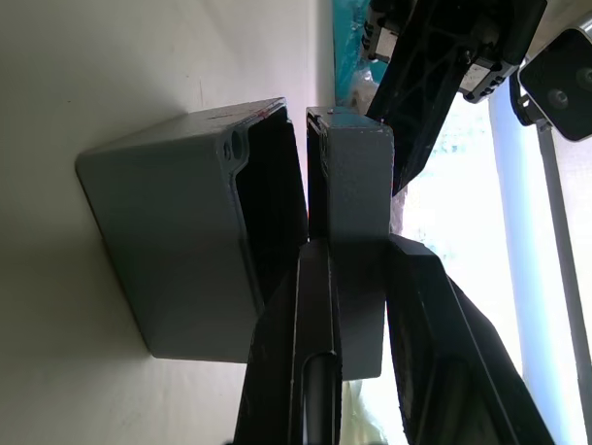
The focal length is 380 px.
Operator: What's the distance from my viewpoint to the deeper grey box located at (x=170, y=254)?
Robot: 10.1 centimetres, roughly.
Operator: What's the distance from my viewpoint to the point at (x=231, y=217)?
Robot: 9.4 centimetres, roughly.
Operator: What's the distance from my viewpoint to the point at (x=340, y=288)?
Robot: 9.7 centimetres, roughly.
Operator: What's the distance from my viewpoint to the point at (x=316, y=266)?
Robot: 8.4 centimetres, roughly.
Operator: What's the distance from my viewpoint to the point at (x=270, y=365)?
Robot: 6.2 centimetres, roughly.
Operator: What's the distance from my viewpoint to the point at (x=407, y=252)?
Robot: 8.2 centimetres, roughly.
